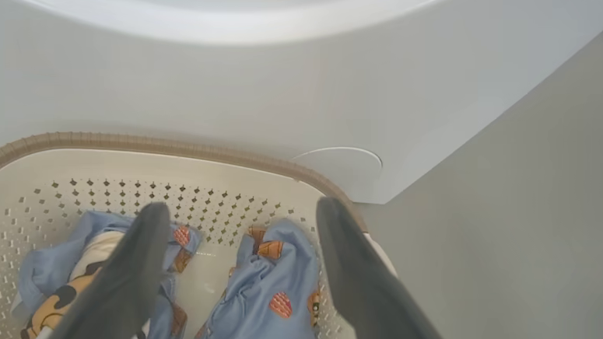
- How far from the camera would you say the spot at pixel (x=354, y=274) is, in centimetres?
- roughly 8.3 centimetres
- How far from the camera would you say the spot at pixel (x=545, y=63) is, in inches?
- roughly 11.8 inches
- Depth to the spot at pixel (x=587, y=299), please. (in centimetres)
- roughly 57.4 centimetres
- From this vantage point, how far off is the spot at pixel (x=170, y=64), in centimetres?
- roughly 24.8 centimetres
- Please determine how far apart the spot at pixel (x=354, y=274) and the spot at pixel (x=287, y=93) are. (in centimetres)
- roughly 22.2 centimetres
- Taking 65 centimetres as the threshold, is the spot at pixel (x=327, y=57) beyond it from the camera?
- no
